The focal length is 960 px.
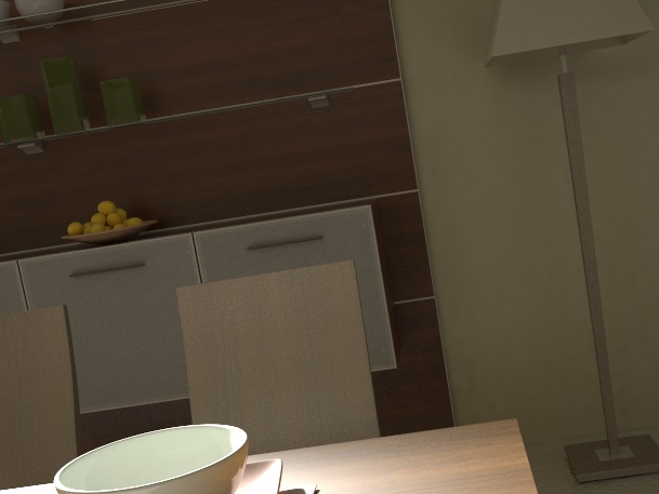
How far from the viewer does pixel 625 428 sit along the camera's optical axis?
3.59 metres

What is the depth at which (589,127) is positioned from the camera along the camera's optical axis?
3.48m

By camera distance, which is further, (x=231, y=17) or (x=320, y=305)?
(x=231, y=17)

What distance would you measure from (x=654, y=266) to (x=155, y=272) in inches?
71.4

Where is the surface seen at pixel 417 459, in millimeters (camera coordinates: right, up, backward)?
(122, -298, -1325)

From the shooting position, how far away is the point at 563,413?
11.9ft

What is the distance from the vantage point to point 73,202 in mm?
3683

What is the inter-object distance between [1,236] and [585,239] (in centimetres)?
217

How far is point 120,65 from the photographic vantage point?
360 cm

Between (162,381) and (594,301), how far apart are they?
1516mm

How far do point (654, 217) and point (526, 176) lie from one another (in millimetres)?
498

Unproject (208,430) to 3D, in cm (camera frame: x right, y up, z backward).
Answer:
(-16, -24, -127)

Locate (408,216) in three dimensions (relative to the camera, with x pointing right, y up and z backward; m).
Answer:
(0.29, 0.11, -3.55)

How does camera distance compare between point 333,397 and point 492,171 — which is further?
point 492,171

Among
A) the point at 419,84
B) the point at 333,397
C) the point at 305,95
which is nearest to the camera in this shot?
the point at 333,397

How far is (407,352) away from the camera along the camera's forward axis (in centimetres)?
361

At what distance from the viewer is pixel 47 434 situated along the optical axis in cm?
189

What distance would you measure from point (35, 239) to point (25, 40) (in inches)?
28.8

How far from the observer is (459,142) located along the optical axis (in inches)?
139

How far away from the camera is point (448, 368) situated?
3641 mm

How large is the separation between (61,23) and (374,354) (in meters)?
1.64

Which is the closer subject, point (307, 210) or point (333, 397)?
point (333, 397)

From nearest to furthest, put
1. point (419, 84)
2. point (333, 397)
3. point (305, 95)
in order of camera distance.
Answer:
point (333, 397), point (305, 95), point (419, 84)
